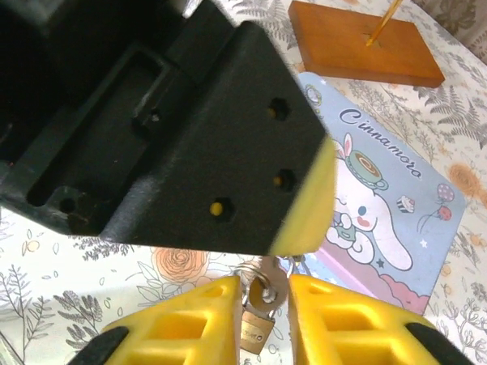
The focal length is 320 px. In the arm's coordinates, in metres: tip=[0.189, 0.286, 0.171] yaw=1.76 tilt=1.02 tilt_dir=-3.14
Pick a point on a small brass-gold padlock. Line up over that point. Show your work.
Small brass-gold padlock: at (258, 324)
Going straight down, the gripper lands at: (202, 334)
Gap right in the image ≈ 0.035 m
Gap up in the image ≈ 0.006 m
Image right, in the arm's axes = (cos(yaw), sin(yaw)) = (cos(1.76), sin(1.76)) = (-0.188, 0.982)
Image up, in the arm's axes = (-sin(yaw), cos(yaw)) = (-0.982, -0.188)
Move = gap right × image right + gap up × image up = 0.035 × (-0.188, 0.982) + 0.006 × (-0.982, -0.188) = (-0.012, 0.033) m
New position = tip + move = (0.189, 0.286) + (-0.012, 0.033) = (0.177, 0.319) m
Length of the move = √((-0.012)² + 0.033²) = 0.035 m
Lined up to begin with (within 0.02 m)? 0.035 ≥ 0.02, so no
